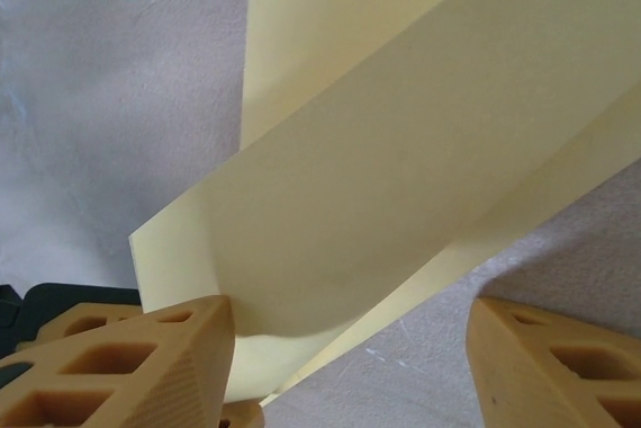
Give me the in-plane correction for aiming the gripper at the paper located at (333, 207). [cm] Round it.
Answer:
left by 0, then up by 3
